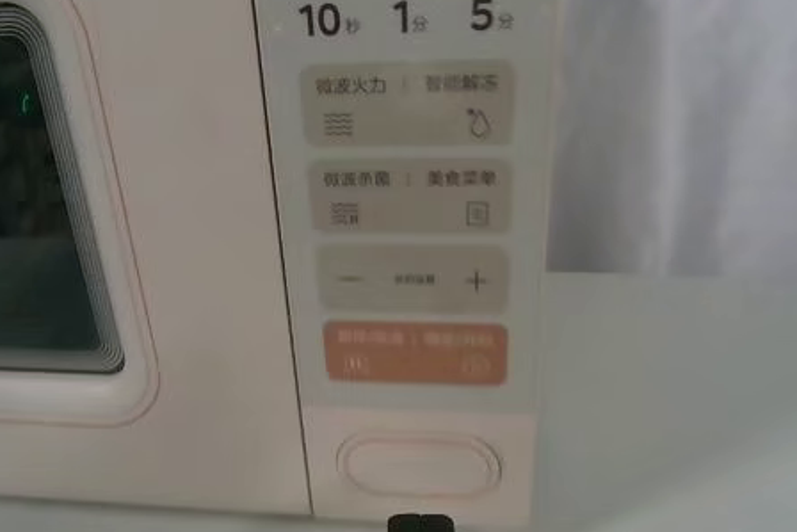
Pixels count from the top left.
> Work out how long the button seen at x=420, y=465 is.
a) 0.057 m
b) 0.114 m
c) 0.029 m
a
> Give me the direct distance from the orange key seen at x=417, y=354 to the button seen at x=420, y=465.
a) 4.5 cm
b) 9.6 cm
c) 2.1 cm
a
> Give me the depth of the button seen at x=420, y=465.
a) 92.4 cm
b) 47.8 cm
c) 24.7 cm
c
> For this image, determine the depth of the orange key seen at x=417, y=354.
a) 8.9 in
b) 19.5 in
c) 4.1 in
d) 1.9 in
a
